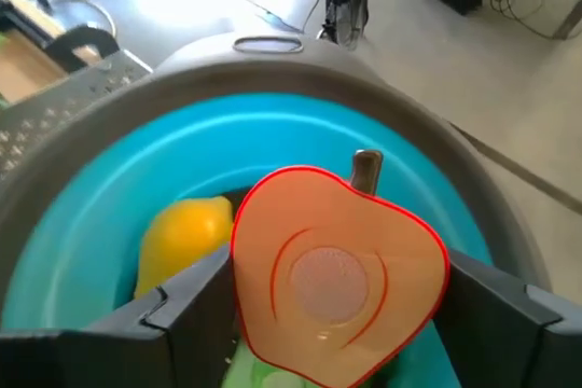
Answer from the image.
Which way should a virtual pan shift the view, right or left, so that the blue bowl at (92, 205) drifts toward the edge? right
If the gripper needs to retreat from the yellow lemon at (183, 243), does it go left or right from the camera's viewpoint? right
